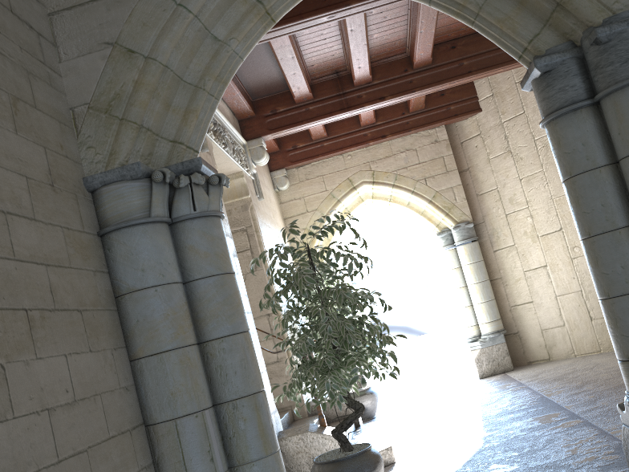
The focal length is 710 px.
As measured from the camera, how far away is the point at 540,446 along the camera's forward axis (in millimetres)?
4124

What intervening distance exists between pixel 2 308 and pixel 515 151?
6905mm

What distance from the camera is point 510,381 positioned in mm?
7119

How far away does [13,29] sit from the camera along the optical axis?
2.35 metres

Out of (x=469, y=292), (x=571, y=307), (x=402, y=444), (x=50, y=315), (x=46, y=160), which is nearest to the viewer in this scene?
(x=50, y=315)

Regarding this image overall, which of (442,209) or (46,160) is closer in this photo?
(46,160)

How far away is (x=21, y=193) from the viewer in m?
2.08

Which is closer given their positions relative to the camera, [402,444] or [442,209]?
[402,444]

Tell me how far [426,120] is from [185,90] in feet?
19.1

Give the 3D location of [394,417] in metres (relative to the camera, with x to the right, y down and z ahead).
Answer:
(0.78, 1.76, 6.89)

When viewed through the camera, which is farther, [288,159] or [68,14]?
[288,159]

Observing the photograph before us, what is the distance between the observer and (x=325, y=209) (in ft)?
27.5

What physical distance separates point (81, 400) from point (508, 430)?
3.49m

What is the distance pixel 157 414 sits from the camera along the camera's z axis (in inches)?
96.8

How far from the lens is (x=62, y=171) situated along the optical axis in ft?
7.96

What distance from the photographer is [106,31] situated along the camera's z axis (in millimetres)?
2664

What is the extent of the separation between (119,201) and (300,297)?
1.52 m

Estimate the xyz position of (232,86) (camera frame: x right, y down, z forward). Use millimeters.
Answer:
(-689, -1256, 6003)

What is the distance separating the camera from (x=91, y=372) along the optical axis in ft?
7.23

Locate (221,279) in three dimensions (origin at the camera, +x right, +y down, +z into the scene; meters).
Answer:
(-0.35, 0.17, 2.69)

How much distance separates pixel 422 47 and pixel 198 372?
452cm

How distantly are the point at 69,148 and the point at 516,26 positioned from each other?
1693 millimetres

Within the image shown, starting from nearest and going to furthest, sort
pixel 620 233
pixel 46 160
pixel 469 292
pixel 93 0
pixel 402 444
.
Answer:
1. pixel 46 160
2. pixel 620 233
3. pixel 93 0
4. pixel 402 444
5. pixel 469 292
